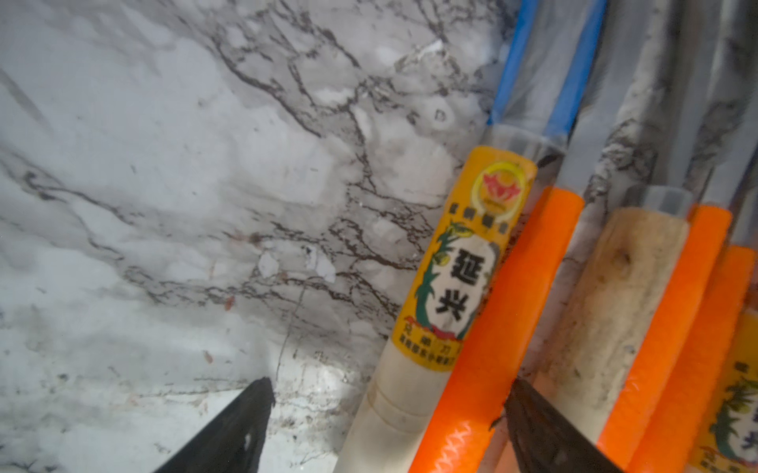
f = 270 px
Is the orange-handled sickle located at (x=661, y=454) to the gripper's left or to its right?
Right, that's it.

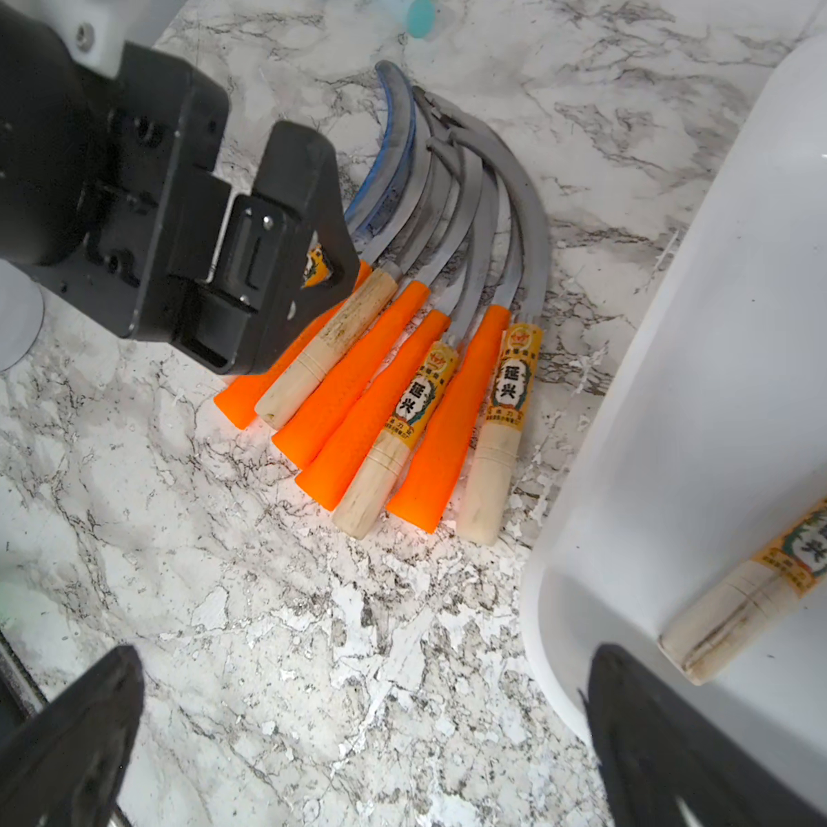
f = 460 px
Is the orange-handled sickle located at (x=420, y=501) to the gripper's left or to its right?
Right, that's it.

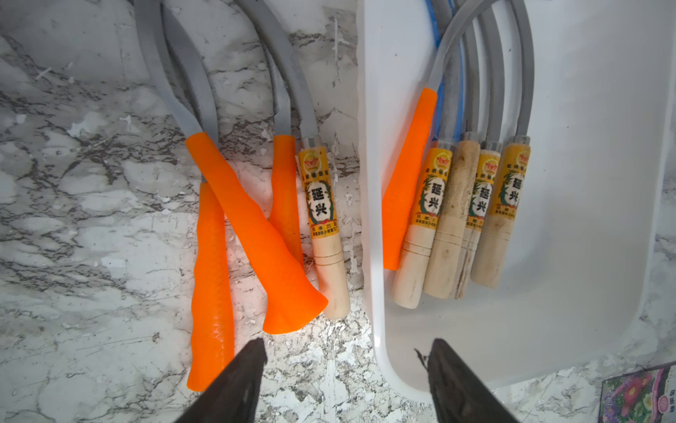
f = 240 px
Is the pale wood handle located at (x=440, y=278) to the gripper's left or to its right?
Right, that's it.

